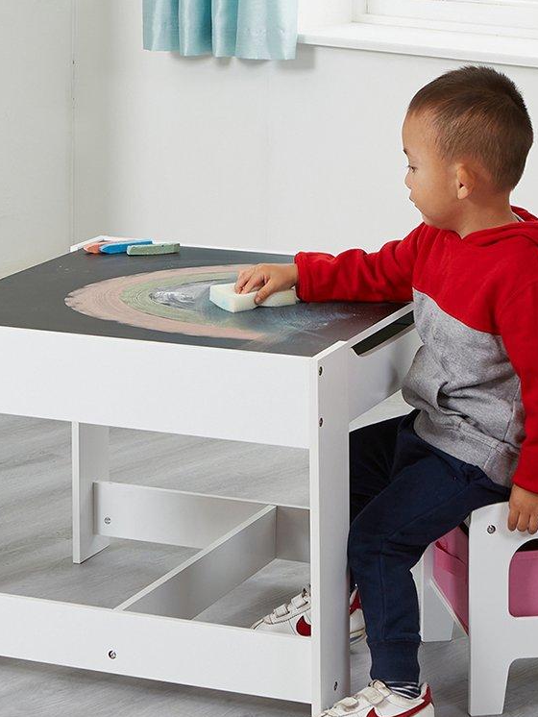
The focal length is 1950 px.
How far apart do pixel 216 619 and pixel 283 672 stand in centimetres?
40

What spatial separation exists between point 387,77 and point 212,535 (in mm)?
1587

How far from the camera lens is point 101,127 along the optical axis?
4.89 m

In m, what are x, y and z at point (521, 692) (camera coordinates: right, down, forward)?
(0.34, 0.45, 2.68)

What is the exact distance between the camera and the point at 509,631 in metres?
2.56

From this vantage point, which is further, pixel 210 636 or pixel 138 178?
pixel 138 178

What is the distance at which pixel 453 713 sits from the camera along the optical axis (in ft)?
8.58

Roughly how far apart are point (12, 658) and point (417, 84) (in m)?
1.98

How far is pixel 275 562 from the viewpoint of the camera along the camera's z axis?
3.17 m

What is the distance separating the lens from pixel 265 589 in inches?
120

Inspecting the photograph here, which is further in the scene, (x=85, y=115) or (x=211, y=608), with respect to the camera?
(x=85, y=115)

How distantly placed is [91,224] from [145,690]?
2.47 metres

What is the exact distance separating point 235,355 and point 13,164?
2.53m

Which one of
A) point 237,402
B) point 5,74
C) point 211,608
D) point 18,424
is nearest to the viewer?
point 237,402

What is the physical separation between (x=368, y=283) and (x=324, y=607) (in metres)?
0.47

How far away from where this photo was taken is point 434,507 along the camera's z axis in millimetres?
2504

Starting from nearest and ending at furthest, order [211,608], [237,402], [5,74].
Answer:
[237,402] < [211,608] < [5,74]

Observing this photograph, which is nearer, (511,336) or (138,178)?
(511,336)

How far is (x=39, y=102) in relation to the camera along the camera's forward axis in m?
4.84

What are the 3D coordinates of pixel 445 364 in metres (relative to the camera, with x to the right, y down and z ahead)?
(0.23, 0.01, 2.56)

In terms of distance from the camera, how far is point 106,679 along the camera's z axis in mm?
2694

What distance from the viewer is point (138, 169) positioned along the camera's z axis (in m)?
4.83

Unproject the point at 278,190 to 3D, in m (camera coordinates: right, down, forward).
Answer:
(0.02, -0.39, 4.55)
